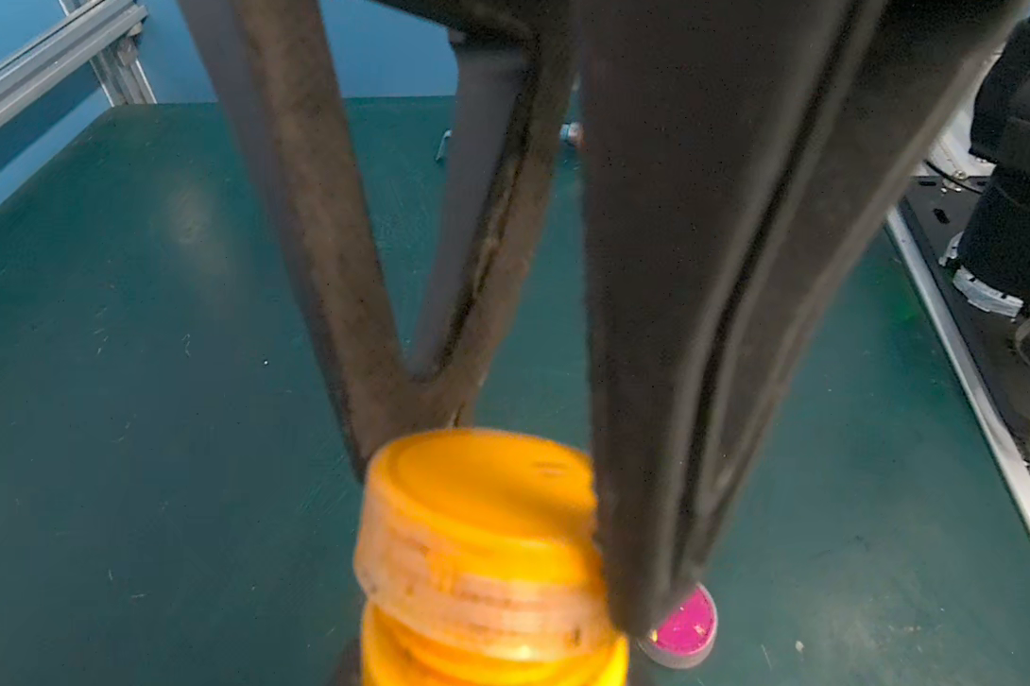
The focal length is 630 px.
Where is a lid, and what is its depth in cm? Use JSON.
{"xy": [475, 557], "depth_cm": 6.4}
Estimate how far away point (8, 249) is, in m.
0.492
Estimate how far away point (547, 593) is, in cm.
6.4
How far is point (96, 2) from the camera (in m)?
0.609
